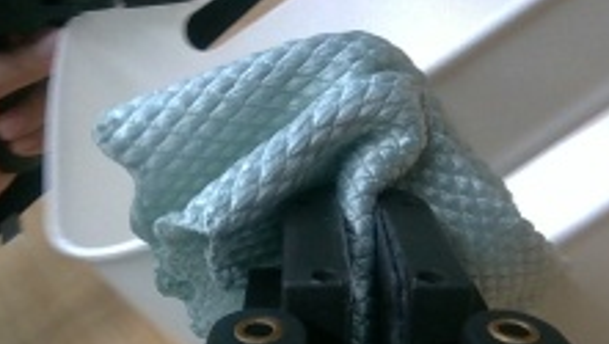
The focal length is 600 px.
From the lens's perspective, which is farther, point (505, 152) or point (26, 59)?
point (26, 59)

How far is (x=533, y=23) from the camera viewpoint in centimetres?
10.2

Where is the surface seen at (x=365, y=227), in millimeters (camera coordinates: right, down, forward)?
(9, 9, 94)

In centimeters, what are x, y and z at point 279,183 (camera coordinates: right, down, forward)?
(-0.4, 0.2, 9.4)

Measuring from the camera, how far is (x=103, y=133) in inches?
3.73

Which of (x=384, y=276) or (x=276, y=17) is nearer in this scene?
(x=384, y=276)

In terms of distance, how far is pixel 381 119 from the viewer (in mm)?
95

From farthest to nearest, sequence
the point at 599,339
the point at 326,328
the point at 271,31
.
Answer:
1. the point at 271,31
2. the point at 599,339
3. the point at 326,328

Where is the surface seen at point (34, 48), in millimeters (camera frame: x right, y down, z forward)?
(-133, -61, 295)

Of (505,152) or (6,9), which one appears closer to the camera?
(505,152)

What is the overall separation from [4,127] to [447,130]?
27.4 cm

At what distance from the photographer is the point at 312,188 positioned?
99mm

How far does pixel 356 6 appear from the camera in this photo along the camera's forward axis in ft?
1.14

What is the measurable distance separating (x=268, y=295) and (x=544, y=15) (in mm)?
65

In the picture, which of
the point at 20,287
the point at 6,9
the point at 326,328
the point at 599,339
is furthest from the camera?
the point at 20,287

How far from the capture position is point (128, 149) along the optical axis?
9.4 cm

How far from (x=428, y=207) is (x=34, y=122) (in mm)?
270

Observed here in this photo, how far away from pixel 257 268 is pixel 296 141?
0.069ft

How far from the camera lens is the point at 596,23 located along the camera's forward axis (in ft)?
0.35

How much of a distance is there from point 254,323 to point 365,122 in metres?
0.04

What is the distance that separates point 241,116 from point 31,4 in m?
0.23

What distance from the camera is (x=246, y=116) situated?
0.316 feet

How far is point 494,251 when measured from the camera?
10.7cm
